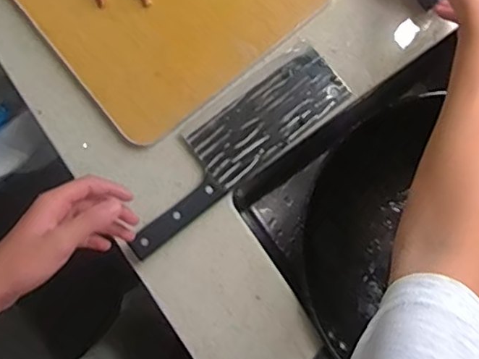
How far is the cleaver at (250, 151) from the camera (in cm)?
61.9
